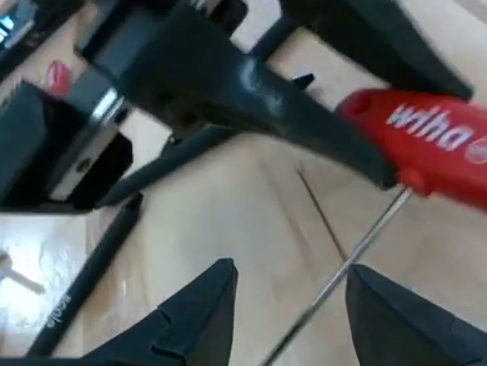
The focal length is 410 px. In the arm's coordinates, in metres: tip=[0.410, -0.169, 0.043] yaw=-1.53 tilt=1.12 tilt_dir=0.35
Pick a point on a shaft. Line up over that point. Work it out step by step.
Shaft: at (326, 295)
Spot straight below the gripper: (344, 325)
Error right in the picture ~ -0.005 m
Error up in the picture ~ 0.011 m
Picture right, in the arm's axes = (cos(yaw), sin(yaw)) = (cos(-1.53), sin(-1.53)) = (0.041, -0.999)
Picture up, in the arm's axes = (-sin(yaw), cos(yaw)) = (0.999, 0.041)
Move = error right * picture right + error up * picture up = -0.005 * (0.041, -0.999) + 0.011 * (0.999, 0.041) = (0.011, 0.005) m
New position = tip + move = (0.410, -0.169) + (0.011, 0.005) = (0.421, -0.164) m
Length of the move = sqrt(0.011**2 + 0.005**2) = 0.012 m
Lined up before moving (within 0.02 m)? 0.012 < 0.02, so yes
